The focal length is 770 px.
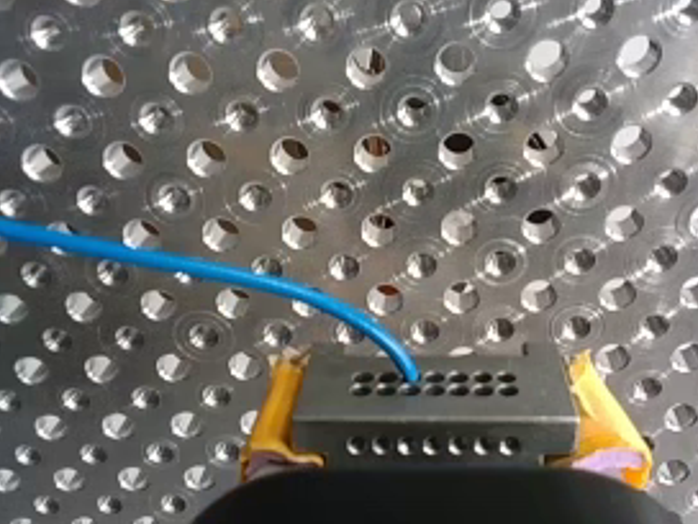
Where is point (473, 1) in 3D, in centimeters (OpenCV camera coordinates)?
(2.7, -5.6, 16.6)

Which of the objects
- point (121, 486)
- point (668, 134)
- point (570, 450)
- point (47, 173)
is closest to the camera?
point (570, 450)

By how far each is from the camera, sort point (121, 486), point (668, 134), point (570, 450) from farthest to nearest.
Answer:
point (121, 486)
point (668, 134)
point (570, 450)

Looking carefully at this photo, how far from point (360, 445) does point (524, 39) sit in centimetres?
10.1

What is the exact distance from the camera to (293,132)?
0.184m

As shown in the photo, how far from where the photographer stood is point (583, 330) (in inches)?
7.94

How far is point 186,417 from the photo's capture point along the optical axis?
0.230 m

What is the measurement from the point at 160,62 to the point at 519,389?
0.114 metres

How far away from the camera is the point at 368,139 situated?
0.183 metres

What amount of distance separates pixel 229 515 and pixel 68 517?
194 mm

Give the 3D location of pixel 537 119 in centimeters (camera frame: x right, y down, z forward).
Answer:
(4.4, -3.3, 17.6)

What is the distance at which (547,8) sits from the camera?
165 mm

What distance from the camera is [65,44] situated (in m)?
0.181

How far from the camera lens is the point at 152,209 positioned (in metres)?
0.198

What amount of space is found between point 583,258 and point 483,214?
29 millimetres

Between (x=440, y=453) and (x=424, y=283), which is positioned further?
(x=424, y=283)

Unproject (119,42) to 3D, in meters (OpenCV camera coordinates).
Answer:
(-0.051, -0.049, 0.179)

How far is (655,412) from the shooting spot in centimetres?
21.0

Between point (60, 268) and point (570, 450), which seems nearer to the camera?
point (570, 450)

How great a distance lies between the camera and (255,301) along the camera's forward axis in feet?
0.678

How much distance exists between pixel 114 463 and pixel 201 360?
49mm

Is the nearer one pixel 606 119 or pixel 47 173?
pixel 606 119

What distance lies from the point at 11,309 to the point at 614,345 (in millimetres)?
163
